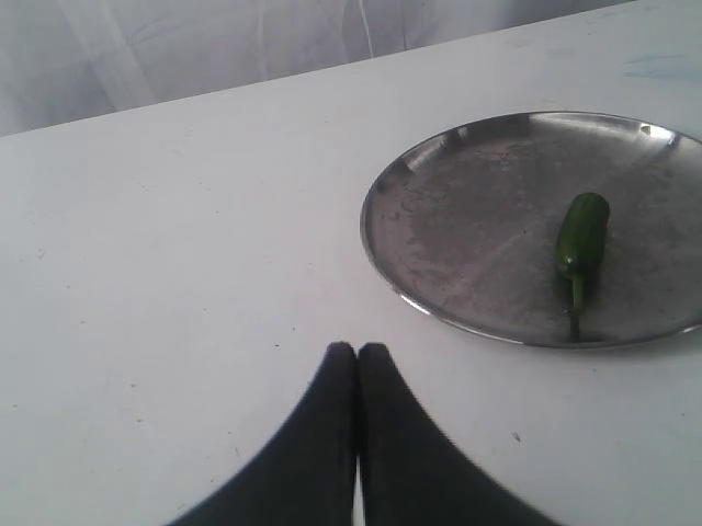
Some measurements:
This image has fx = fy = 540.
Question: Can you see if the plate at (x=472, y=219) is left of the fingertips?
Answer: Nope

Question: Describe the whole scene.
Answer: A round, shiny metal plate sits on a white tabletop with a green pepper lying on it. The dark tips of a gripper reach in from the bottom of the view, and a pale grey surface is visible beyond the table. The rest of the table is mostly empty.

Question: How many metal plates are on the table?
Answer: One

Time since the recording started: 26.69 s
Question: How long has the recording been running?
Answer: 26.69 s

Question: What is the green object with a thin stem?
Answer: A green chili pepper

Question: For this image, determine the depth of the plate at (x=472, y=219). Tell me briefly.
Answer: Estimated at 38.8 cm.

